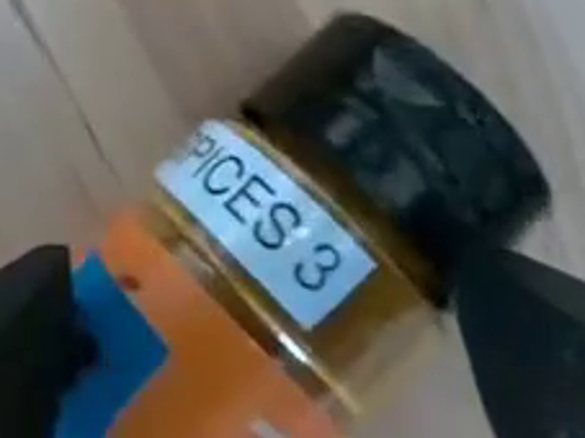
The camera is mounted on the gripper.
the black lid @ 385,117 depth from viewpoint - 104 millimetres
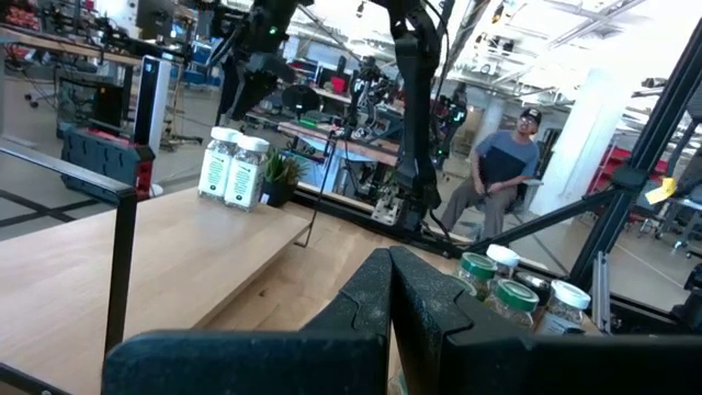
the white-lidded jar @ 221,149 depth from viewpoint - 540 millimetres
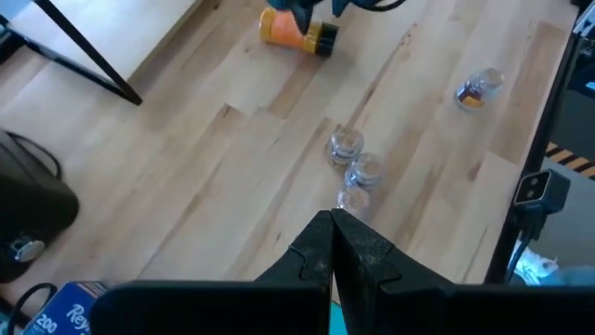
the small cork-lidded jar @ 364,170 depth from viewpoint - 347 millimetres
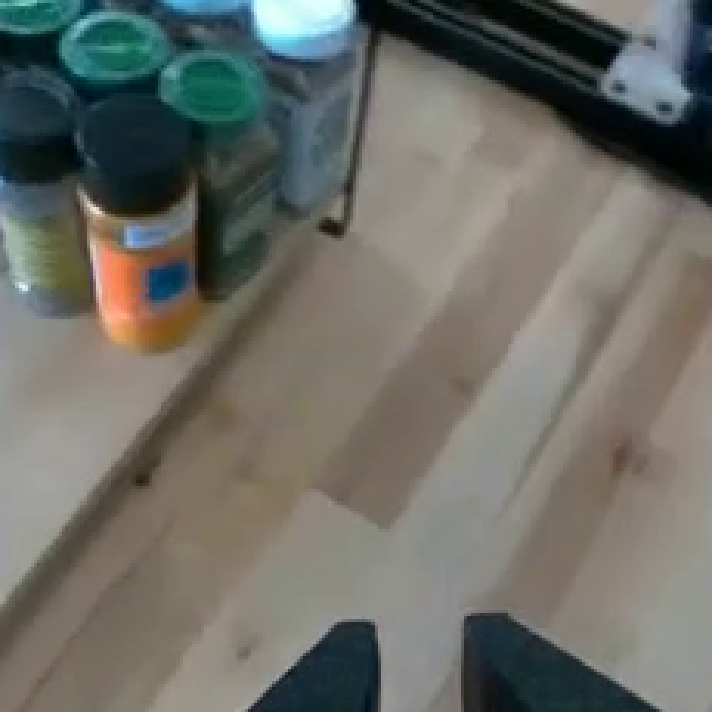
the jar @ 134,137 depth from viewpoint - 385 millimetres
